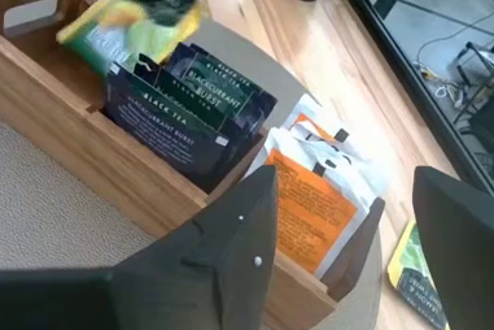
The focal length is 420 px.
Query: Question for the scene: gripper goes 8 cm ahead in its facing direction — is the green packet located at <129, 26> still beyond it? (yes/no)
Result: yes
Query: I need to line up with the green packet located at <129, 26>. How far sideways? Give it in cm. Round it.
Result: left 12 cm
